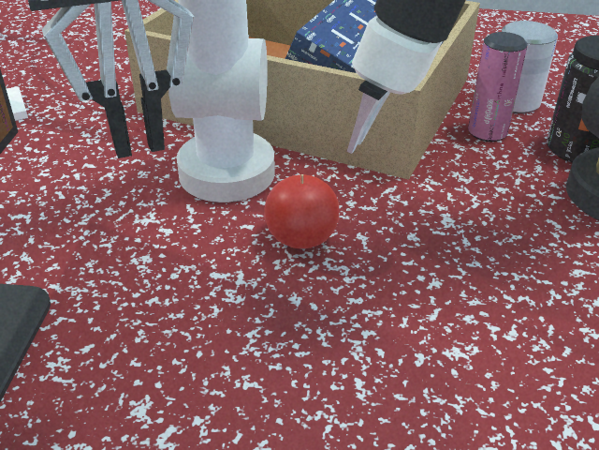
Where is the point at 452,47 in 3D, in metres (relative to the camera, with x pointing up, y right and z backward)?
(0.228, 0.196, -0.879)

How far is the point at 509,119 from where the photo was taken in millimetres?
899

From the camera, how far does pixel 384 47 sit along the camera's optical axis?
1.768ft

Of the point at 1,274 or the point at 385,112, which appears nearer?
the point at 1,274

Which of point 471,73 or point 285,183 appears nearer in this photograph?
point 285,183

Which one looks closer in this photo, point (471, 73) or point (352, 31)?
point (352, 31)

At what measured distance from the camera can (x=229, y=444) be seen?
0.548m

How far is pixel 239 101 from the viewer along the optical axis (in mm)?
732

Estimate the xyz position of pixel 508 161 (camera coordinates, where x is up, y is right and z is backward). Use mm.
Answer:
(81, 267, -876)

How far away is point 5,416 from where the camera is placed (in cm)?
56.8

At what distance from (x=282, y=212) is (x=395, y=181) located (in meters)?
0.202

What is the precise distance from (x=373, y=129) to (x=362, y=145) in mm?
29

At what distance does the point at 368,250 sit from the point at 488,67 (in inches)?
11.79

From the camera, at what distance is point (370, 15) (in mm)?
965

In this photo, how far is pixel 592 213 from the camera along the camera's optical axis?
77.8 cm

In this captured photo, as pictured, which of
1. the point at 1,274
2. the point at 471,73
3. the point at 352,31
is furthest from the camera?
the point at 471,73

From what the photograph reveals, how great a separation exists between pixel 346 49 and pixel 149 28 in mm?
270

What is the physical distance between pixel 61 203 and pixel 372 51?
17.17 inches

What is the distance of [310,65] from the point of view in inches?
32.26

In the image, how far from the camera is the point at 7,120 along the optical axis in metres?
0.719

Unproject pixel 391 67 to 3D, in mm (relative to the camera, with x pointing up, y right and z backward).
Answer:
(124, 73, -544)

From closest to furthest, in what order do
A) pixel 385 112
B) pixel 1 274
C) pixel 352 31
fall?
pixel 1 274 < pixel 385 112 < pixel 352 31

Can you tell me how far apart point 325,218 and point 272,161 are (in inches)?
5.88
